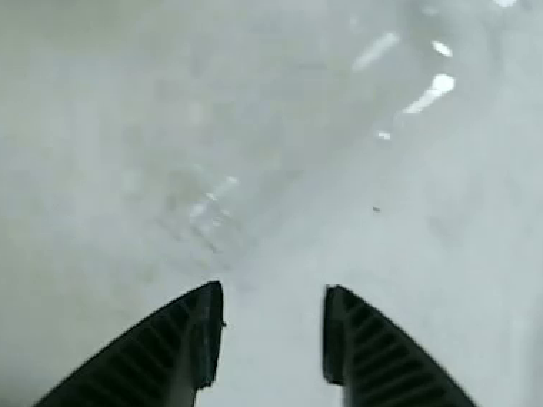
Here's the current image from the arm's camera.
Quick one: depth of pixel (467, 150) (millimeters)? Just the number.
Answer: 202
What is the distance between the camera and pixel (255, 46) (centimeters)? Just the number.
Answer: 18.9
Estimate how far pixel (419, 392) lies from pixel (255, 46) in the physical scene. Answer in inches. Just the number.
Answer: 4.7
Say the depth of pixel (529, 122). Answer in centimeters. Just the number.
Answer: 19.7
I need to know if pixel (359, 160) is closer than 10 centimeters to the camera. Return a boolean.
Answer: false
